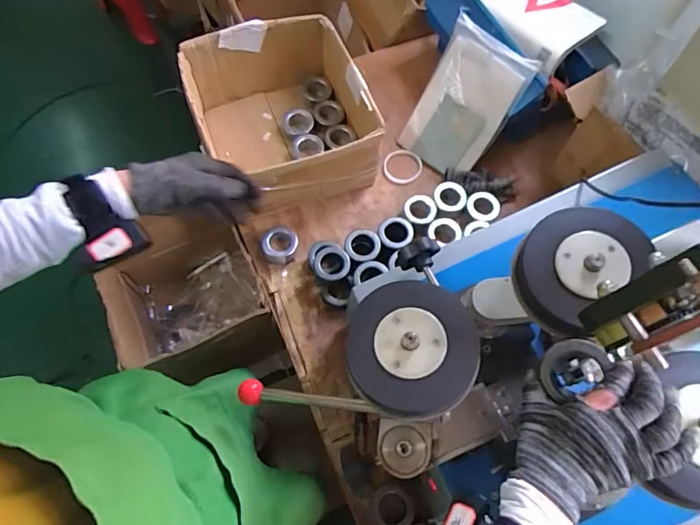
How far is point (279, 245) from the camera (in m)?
0.916
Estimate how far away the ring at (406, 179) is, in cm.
104.2
